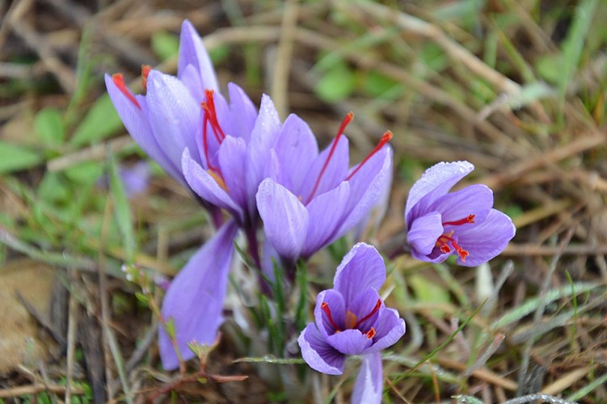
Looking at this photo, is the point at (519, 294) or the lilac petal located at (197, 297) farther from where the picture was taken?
point at (519, 294)
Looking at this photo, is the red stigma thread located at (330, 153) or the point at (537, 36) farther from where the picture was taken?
point at (537, 36)
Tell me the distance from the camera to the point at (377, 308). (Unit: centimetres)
23
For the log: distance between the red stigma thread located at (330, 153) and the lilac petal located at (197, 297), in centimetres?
5
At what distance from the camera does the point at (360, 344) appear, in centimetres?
23
